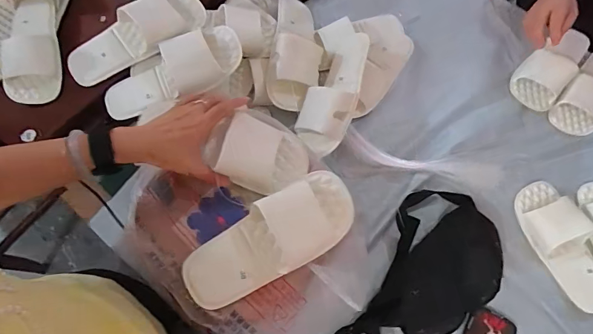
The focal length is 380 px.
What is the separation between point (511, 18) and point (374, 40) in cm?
33.6

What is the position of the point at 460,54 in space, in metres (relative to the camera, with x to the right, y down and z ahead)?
(0.367, -0.252, 0.858)

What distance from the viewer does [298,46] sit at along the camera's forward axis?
0.774 metres

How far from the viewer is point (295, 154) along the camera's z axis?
1.769 ft

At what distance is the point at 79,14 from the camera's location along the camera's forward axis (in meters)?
0.774

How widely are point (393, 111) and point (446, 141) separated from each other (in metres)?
0.123

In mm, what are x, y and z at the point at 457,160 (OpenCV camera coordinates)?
(315, -12, 752)

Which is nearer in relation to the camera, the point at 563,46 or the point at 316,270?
the point at 316,270

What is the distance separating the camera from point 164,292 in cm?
71.9

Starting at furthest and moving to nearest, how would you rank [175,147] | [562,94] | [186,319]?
[562,94] → [186,319] → [175,147]

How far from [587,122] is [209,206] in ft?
2.526

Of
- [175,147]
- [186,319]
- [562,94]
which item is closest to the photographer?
[175,147]

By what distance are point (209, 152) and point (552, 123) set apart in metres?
0.698

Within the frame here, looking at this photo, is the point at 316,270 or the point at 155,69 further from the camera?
the point at 155,69

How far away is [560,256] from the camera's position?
0.694 meters

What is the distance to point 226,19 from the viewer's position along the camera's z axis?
788 millimetres

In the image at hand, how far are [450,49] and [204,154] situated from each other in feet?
2.077

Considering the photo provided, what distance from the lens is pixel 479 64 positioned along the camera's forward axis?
0.842 metres

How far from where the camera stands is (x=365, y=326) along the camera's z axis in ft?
2.080

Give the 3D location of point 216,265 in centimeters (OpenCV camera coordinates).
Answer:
(-9.9, 12.2, 47.5)

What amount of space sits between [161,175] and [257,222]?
6.25 inches

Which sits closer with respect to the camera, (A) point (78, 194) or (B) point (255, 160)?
(B) point (255, 160)

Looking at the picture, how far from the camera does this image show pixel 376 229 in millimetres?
724
